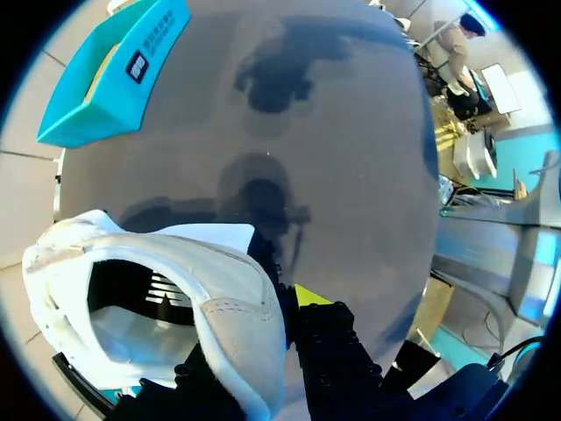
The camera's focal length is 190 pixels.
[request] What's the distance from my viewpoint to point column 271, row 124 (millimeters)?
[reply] Around 269 mm.
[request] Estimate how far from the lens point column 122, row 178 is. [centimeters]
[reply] About 24.7 cm.
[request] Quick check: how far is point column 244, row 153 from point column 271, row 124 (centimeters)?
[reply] Around 6.3 cm, point to point.
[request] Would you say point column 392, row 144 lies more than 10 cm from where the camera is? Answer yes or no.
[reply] yes
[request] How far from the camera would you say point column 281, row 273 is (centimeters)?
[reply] I'd estimate 28.6 cm.
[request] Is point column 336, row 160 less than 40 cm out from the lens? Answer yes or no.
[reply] yes
